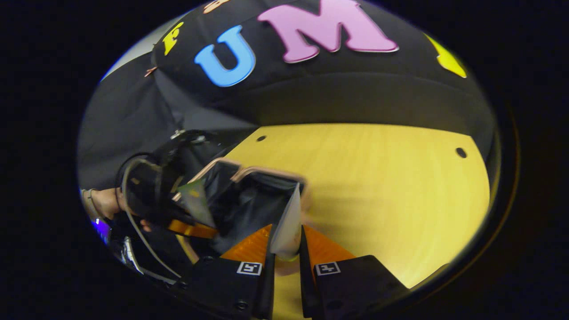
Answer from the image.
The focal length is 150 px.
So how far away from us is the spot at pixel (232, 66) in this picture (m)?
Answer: approx. 0.426 m
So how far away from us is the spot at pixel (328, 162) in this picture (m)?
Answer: approx. 0.412 m
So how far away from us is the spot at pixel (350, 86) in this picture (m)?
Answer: approx. 0.374 m
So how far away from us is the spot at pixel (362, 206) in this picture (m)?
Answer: approx. 0.268 m
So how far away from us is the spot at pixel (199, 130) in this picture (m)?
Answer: approx. 0.733 m
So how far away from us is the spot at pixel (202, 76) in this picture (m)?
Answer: approx. 0.490 m
